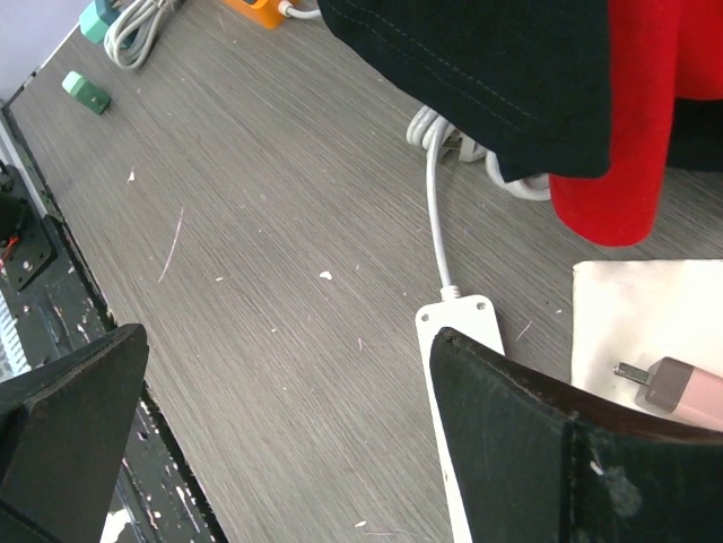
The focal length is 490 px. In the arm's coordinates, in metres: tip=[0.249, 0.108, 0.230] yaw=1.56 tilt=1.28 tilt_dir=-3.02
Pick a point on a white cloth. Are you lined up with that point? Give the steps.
White cloth: pixel (658, 306)
Going straight down, the gripper lands at: (421, 409)
Error right in the picture ≈ 0.145 m
Error up in the picture ≈ 0.050 m
Picture right, in the arm's axes = (cos(yaw), sin(yaw)) = (cos(1.56), sin(1.56)) = (0.011, 1.000)
Picture up, in the arm's axes = (-sin(yaw), cos(yaw)) = (-1.000, 0.011)
Move = error right × picture right + error up × picture up = 0.145 × (0.011, 1.000) + 0.050 × (-1.000, 0.011) = (-0.048, 0.146) m
Target = tip + move = (0.249, 0.108) + (-0.048, 0.146) = (0.201, 0.254) m
Length of the move = √((-0.048)² + 0.146²) = 0.154 m
Lined up (within 0.02 m)? 0.154 ≥ 0.02, so no
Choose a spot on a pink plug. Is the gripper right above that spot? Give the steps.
Pink plug: pixel (691, 396)
Going straight down, the gripper lands at: (421, 409)
Error right in the picture ≈ 0.142 m
Error up in the picture ≈ -0.005 m (measured parallel to the ground, though from here the point appears above the landing spot)
Picture right, in the arm's axes = (cos(yaw), sin(yaw)) = (cos(1.56), sin(1.56)) = (0.011, 1.000)
Picture up, in the arm's axes = (-sin(yaw), cos(yaw)) = (-1.000, 0.011)
Move = error right × picture right + error up × picture up = 0.142 × (0.011, 1.000) + (-0.005) × (-1.000, 0.011) = (0.007, 0.142) m
Target = tip + move = (0.249, 0.108) + (0.007, 0.142) = (0.256, 0.250) m
Length of the move = √(0.007² + 0.142²) = 0.142 m
Lined up (within 0.02 m)? 0.142 ≥ 0.02, so no
